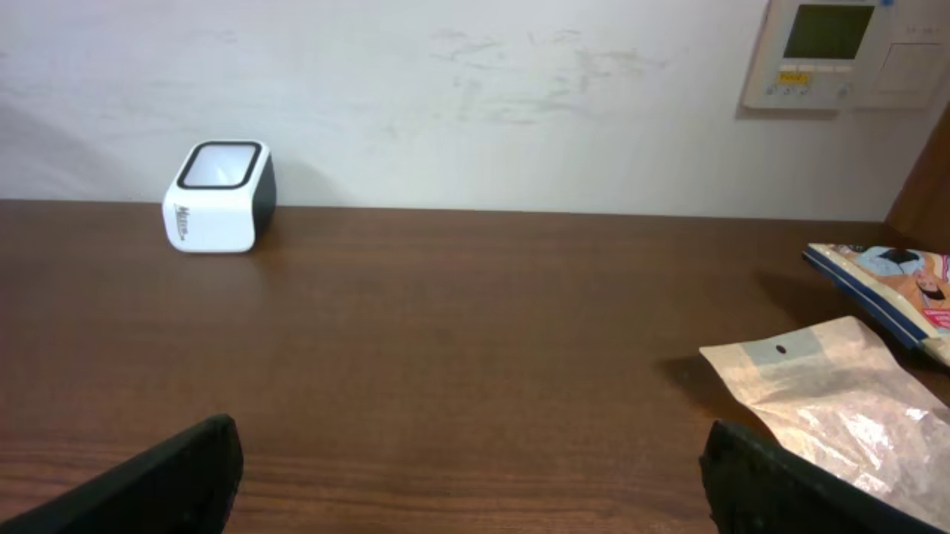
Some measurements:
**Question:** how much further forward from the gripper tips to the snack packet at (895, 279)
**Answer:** 25.6 centimeters

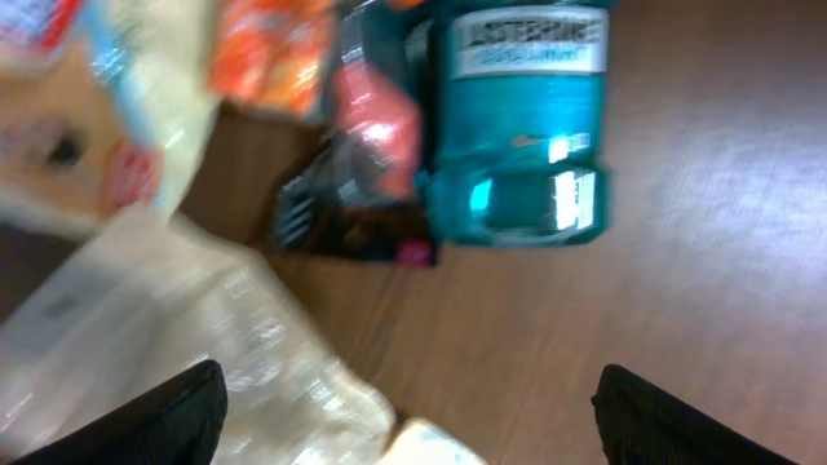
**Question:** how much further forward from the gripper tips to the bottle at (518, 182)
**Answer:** 9.7 centimeters

